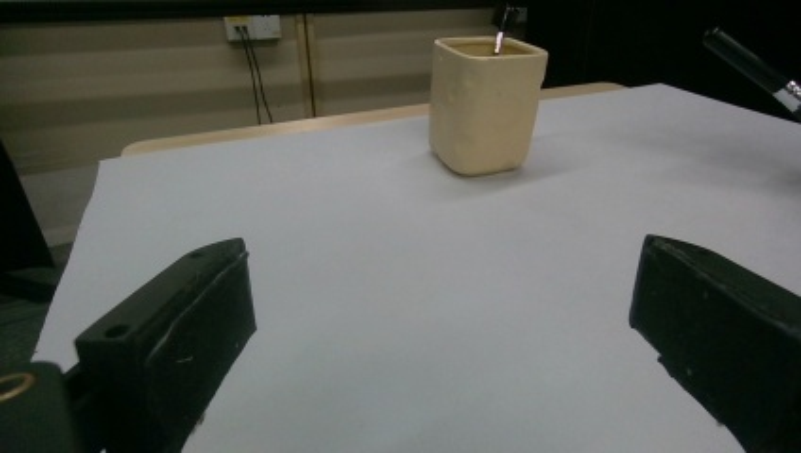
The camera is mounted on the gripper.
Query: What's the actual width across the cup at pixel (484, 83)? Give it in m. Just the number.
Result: 0.094
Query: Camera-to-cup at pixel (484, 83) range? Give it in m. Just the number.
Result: 0.330
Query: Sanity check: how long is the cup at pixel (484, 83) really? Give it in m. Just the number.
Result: 0.134
